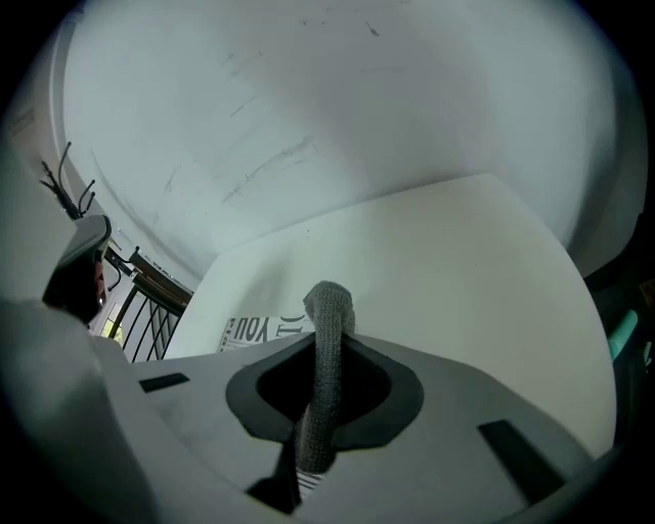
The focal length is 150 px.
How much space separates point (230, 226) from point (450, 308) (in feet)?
1.618

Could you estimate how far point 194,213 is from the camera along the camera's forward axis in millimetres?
373

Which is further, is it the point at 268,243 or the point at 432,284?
the point at 268,243

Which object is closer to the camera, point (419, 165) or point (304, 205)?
point (419, 165)

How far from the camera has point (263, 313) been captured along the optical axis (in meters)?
0.216

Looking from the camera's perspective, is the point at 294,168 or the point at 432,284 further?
the point at 294,168

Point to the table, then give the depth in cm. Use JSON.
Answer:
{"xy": [430, 277], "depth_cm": 13.8}

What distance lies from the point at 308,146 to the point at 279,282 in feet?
0.753

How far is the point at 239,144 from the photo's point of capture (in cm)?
22.6

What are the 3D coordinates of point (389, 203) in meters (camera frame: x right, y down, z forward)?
(0.102, -0.094, 0.242)

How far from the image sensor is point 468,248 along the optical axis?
133 mm

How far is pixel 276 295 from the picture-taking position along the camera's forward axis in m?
0.228

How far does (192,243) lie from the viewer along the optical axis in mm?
497

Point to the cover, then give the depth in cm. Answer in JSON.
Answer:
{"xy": [251, 331], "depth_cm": 15.5}

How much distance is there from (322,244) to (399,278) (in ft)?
0.453

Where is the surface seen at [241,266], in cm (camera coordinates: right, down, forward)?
(-21.4, 1.8, 34.9)

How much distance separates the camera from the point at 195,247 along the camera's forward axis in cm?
51.1

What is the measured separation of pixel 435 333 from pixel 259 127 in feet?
1.193

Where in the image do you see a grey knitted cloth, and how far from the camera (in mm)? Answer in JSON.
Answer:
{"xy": [330, 308], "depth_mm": 98}

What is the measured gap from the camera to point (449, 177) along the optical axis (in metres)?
0.207
